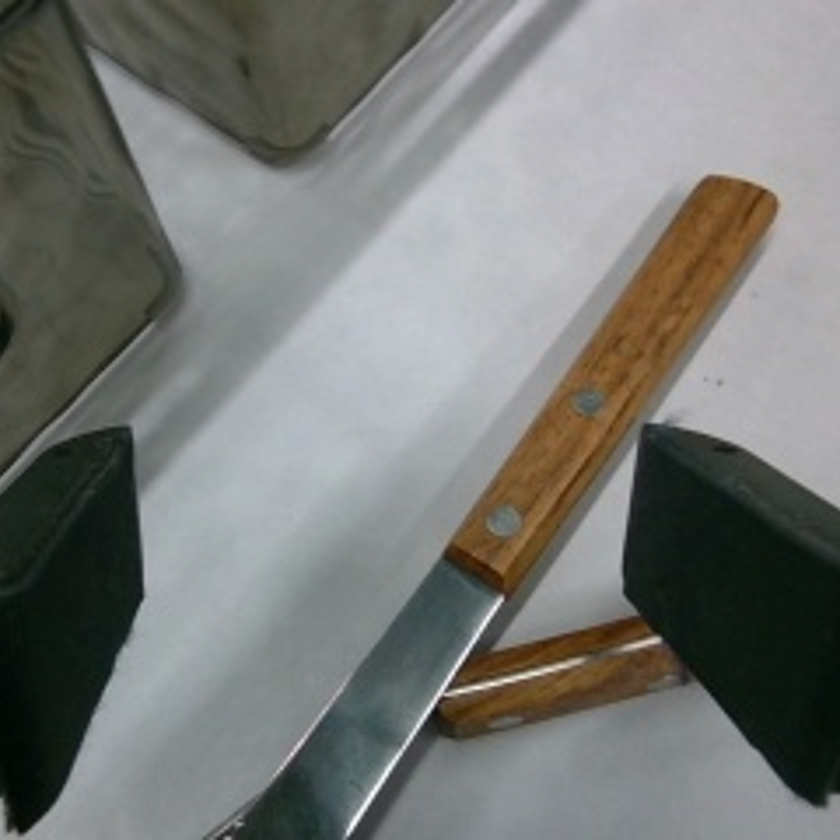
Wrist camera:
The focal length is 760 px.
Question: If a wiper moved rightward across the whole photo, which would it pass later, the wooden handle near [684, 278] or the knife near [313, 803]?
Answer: the wooden handle

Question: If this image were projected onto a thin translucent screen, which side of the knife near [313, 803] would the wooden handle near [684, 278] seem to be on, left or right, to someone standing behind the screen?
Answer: left

